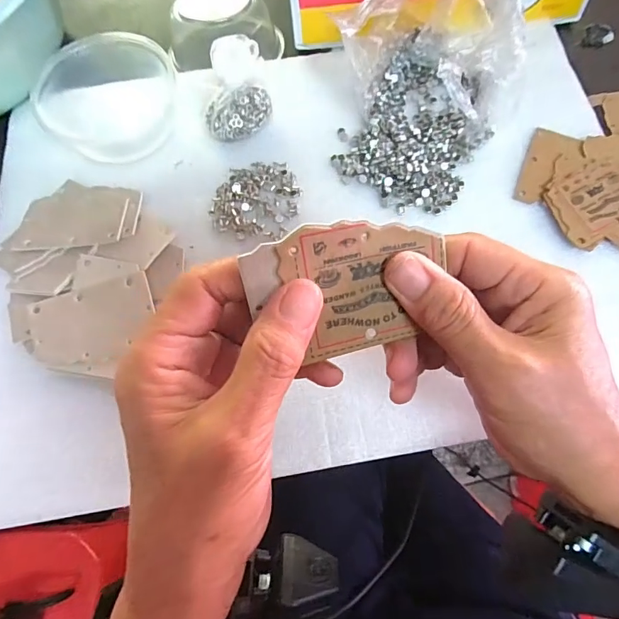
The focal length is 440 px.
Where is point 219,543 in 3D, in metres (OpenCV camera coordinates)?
(-0.030, 0.080, 0.152)

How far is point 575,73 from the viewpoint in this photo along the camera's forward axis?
39.5cm

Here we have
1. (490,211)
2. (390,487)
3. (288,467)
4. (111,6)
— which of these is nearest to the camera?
(288,467)

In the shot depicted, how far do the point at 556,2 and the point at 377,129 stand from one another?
228 mm

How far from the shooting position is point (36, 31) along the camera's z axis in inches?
16.27

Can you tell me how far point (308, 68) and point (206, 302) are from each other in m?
0.332

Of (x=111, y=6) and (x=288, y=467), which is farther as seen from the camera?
(x=111, y=6)

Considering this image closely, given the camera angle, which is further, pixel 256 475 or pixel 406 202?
pixel 406 202

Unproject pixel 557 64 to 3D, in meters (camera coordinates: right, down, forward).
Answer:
(0.233, -0.230, 0.399)

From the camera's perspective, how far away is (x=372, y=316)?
0.186 m

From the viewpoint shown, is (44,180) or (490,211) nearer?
(490,211)

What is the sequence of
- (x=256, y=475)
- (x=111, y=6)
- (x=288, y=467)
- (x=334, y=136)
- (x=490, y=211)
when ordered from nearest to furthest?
(x=256, y=475) → (x=288, y=467) → (x=490, y=211) → (x=334, y=136) → (x=111, y=6)

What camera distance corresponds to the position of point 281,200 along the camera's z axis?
363 millimetres

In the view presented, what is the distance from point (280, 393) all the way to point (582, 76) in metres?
0.435

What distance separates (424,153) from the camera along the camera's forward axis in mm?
359

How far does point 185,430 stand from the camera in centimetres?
15.3

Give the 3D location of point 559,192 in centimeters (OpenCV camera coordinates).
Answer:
(19.8, -9.2, 33.7)

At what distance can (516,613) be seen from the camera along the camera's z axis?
320mm

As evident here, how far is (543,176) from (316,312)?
28.2 centimetres

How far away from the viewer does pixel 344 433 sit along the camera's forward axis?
294mm

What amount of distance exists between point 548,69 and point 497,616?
467 mm

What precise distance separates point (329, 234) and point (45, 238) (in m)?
0.276

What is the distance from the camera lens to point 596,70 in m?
0.403
